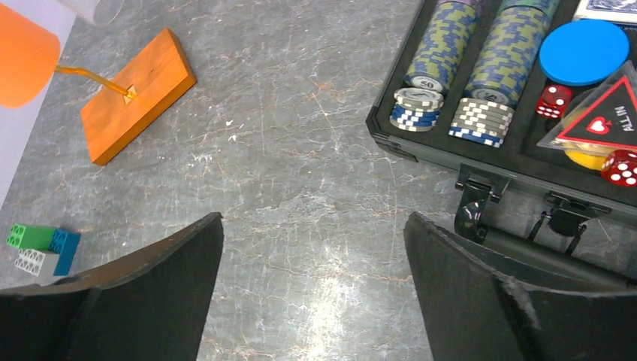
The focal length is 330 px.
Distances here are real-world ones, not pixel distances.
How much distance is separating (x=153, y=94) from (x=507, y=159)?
1.515ft

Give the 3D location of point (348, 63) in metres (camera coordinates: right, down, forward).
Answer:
(0.037, -0.136, 0.374)

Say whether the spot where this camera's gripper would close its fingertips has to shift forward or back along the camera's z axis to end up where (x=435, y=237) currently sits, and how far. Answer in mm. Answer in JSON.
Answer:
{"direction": "back", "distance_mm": 39}

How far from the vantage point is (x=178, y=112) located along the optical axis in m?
0.473

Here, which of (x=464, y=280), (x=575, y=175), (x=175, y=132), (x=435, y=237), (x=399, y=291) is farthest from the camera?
(x=175, y=132)

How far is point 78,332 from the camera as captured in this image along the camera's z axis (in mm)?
59

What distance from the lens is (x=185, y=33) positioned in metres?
0.512

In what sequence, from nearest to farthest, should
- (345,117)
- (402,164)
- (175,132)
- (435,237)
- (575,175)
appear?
(435,237) → (575,175) → (402,164) → (345,117) → (175,132)

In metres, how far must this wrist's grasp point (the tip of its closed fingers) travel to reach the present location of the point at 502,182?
0.164

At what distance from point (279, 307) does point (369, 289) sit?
98mm

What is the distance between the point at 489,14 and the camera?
26.5 cm

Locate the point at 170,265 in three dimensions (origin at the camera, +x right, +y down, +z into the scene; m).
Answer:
(-0.043, 0.025, 0.094)

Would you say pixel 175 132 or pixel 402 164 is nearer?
pixel 402 164

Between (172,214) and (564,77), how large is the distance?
1.424 feet

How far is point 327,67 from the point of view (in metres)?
0.384

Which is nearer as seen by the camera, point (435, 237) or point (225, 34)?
point (435, 237)

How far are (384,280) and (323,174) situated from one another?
0.410 feet

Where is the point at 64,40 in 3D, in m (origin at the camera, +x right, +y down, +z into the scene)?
(-0.554, -0.308, 0.706)

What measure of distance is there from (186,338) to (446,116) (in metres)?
0.239

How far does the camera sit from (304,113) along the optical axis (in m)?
0.382

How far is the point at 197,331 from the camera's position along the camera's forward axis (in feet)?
0.381

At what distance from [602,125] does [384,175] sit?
0.168 meters

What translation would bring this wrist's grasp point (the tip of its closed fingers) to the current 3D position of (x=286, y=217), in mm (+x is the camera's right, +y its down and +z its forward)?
(-32, 23, 208)

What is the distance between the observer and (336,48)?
1.268 feet

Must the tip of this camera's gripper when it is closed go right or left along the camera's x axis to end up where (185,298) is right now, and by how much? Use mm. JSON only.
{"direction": "left", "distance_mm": 41}

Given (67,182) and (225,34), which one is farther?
(67,182)

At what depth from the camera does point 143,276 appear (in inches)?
3.15
